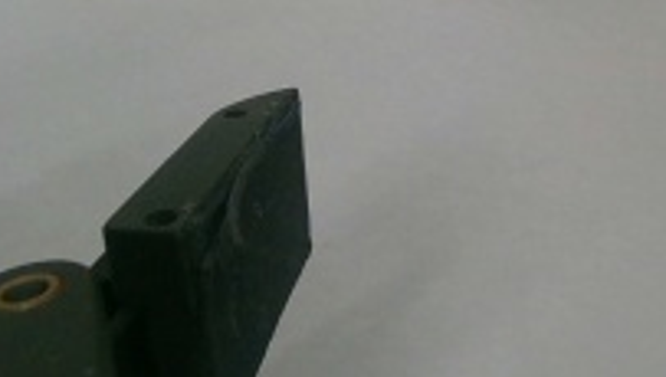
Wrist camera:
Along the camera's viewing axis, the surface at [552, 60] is 20.6cm out.
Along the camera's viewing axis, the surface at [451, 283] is 16.3cm out.
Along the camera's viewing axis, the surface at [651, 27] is 22.4cm out.
